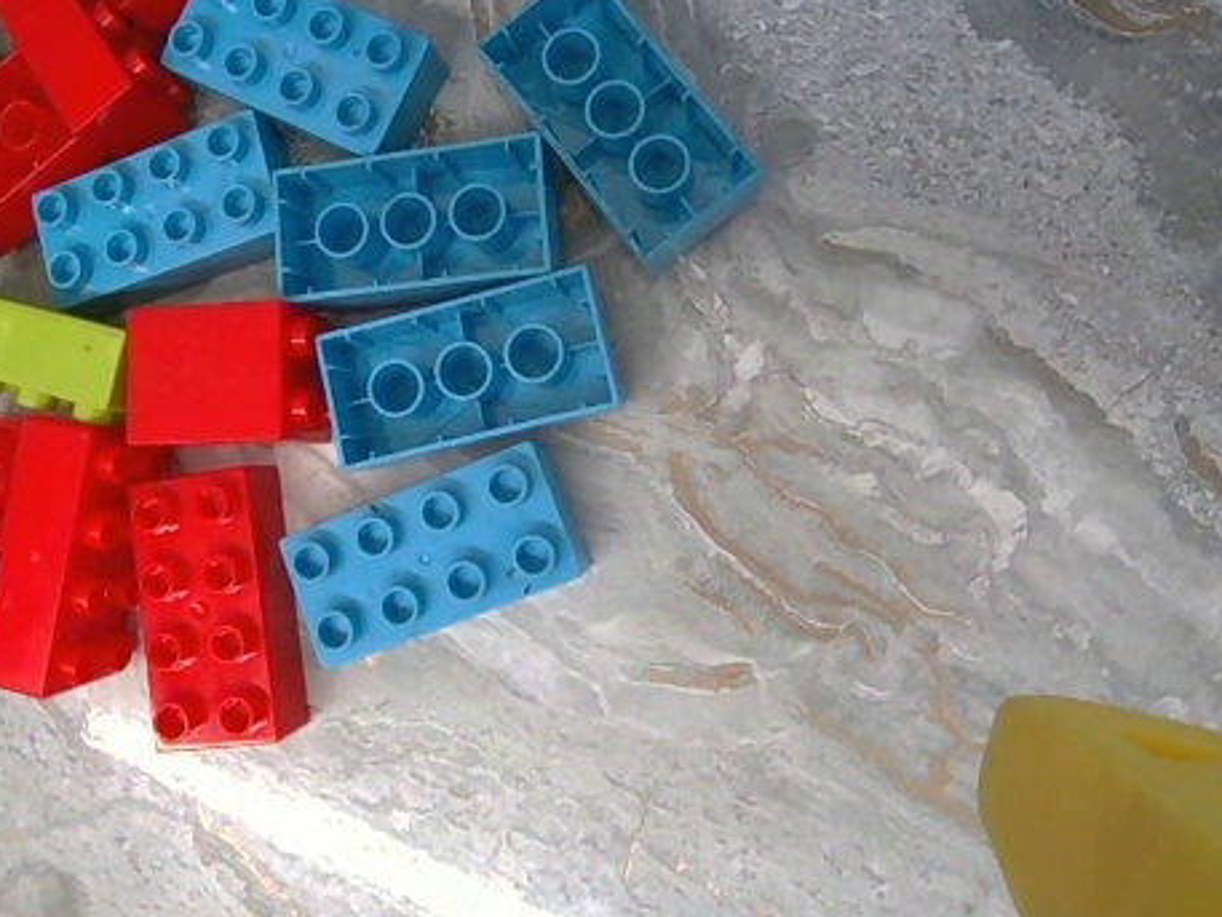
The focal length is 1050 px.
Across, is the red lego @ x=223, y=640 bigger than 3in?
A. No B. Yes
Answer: A.
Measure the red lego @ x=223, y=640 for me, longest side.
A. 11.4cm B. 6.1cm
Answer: B.
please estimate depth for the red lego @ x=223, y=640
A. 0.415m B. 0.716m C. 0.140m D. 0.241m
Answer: D.
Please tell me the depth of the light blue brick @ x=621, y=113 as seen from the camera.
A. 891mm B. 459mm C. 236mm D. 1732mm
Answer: C.
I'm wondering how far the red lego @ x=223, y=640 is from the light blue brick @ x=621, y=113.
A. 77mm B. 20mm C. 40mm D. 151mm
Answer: D.
